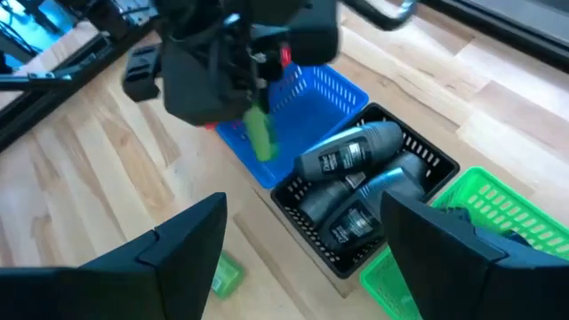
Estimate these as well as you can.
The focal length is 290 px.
Which has the larger distance to the camera, the black basket at x=356, y=200 or the surface at x=90, y=137?
Answer:
The surface at x=90, y=137.
At what distance from the camera does the surface at x=510, y=230 appear?
Answer:
Approximately 26.7cm.
Distance from camera to the surface at x=416, y=46: does it exceed 60cm? True or false?
Answer:
False.
what's the real distance the black basket at x=356, y=200 to the surface at x=421, y=60
Answer:
Approximately 23.9cm.
Length of the straight line joining the surface at x=510, y=230 and the surface at x=555, y=98?
Answer:
Approximately 17.3cm.
Could you check if the surface at x=328, y=86 is closer to the camera than 30cm? True or false?
Answer:
False.
Tell me how far into the scene the surface at x=421, y=60 sits, measured from the camera.
Answer:
Approximately 38.4cm.
Quick check: how far is the surface at x=90, y=137 from the surface at x=275, y=117?
Answer:
Approximately 32.8cm.
